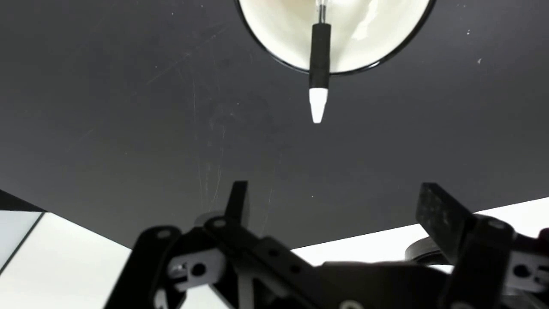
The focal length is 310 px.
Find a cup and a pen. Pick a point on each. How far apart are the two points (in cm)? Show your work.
Cup: at (278, 36), depth ≈ 17.9 cm
Pen: at (320, 56), depth ≈ 16.6 cm
Gap in the image plane ≈ 2.7 cm
Depth gap = 17.9 - 16.6 = 1.3 cm
Total distance = sqrt(gap in the image plane^2 + depth gap^2) = sqrt(2.7^2 + 1.3^2) = 3.0 cm
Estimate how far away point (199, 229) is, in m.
0.117
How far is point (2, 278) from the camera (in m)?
1.087
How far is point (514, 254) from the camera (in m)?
0.108
